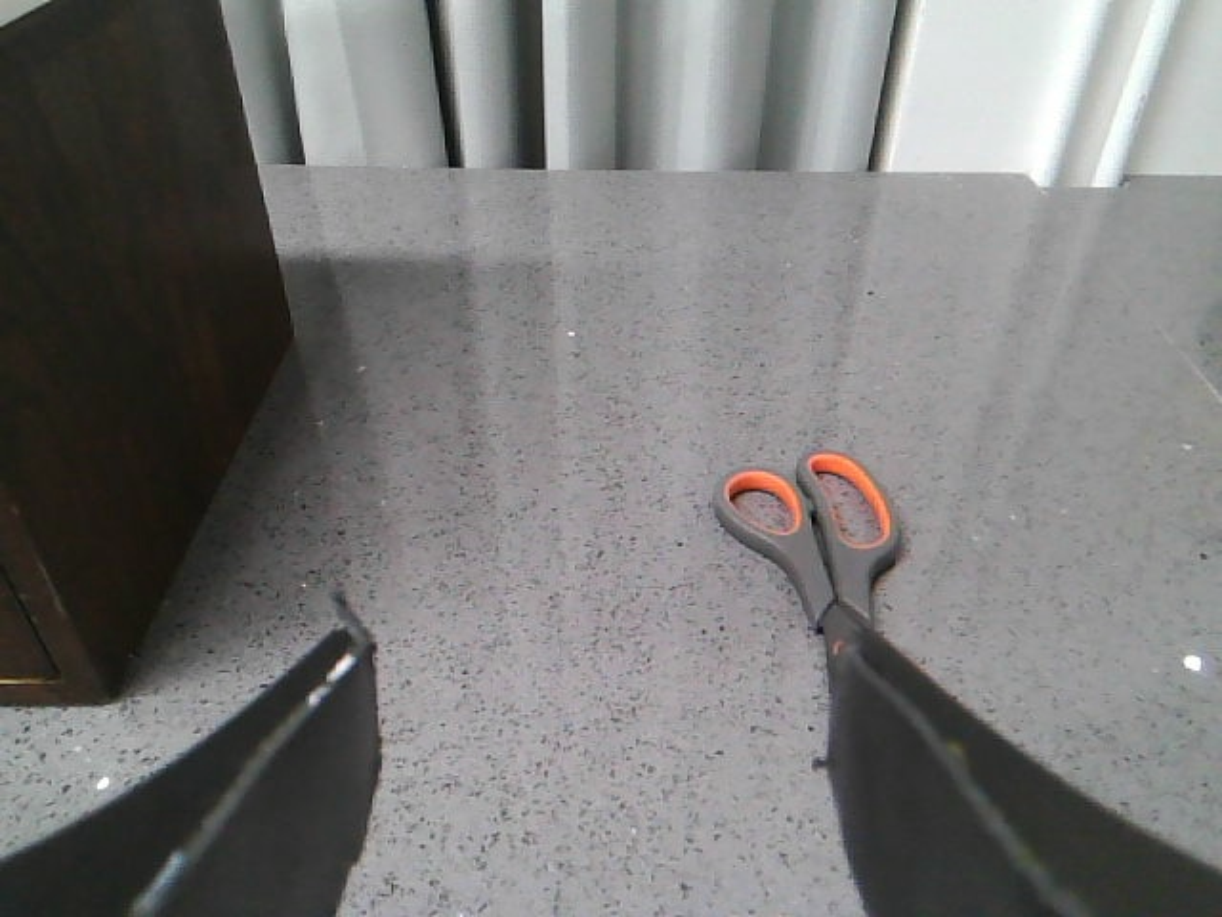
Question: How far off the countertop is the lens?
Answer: Roughly 28.5 centimeters

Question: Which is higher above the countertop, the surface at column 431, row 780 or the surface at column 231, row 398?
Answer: The surface at column 231, row 398

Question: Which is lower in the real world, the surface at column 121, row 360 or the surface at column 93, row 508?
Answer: The surface at column 93, row 508

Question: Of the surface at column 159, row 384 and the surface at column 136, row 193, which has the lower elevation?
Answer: The surface at column 159, row 384

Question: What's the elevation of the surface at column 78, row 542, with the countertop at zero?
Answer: Roughly 6.3 centimeters

